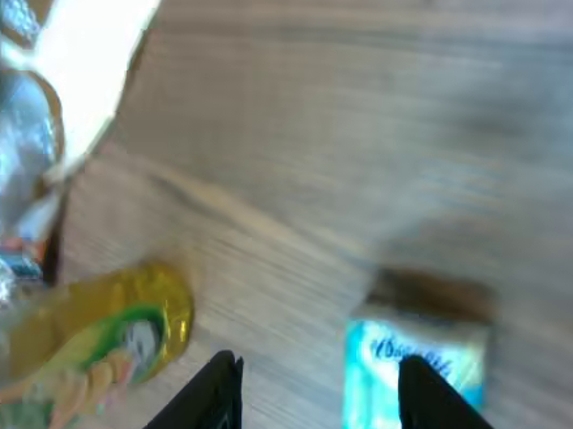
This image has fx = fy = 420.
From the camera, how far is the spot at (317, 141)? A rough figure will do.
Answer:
0.18 m
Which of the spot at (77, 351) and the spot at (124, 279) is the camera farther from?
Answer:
the spot at (124, 279)
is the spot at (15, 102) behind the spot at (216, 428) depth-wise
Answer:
yes
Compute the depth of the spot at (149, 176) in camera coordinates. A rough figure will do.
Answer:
0.22 m
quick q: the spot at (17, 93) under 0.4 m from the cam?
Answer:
yes
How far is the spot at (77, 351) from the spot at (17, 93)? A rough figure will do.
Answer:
0.14 m
